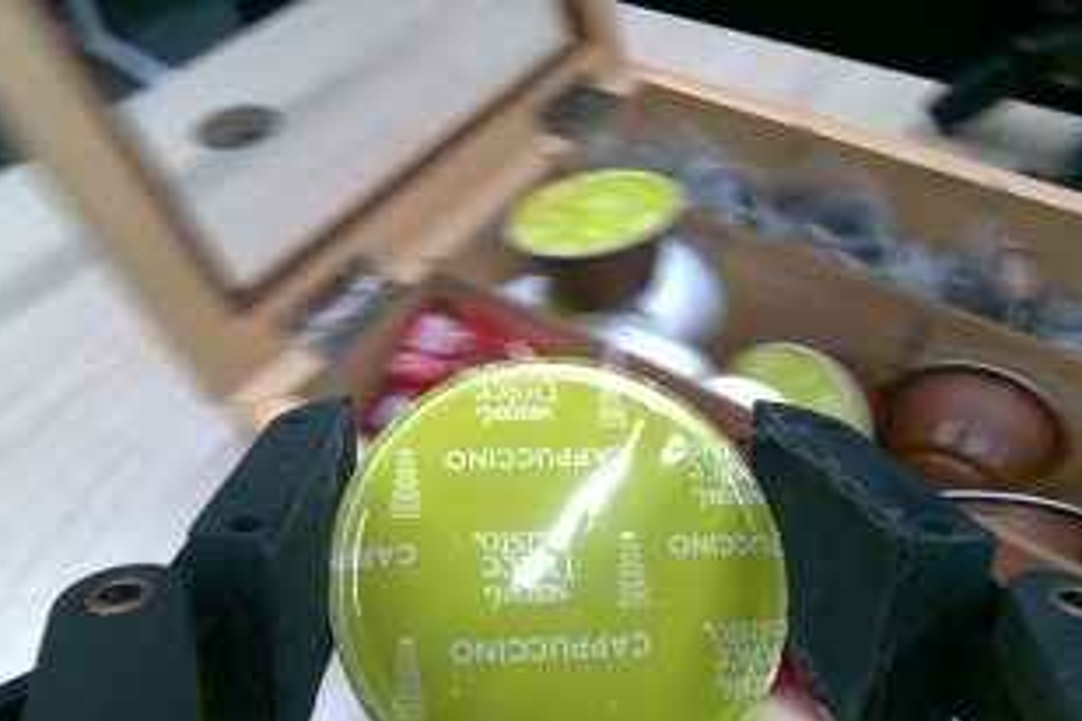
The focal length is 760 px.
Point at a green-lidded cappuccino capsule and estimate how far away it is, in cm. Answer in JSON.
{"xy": [558, 558], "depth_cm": 7.6}
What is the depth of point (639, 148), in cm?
30.9
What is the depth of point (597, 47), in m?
0.307
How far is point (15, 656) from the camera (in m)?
0.248
